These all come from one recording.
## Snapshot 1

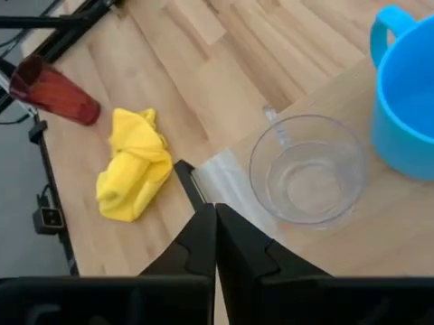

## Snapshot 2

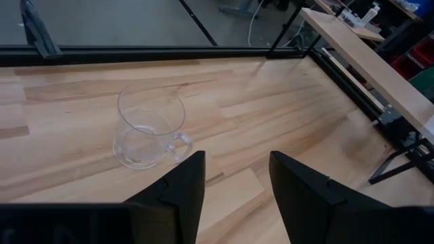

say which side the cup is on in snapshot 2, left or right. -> Left.
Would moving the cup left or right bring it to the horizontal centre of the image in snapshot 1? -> Left.
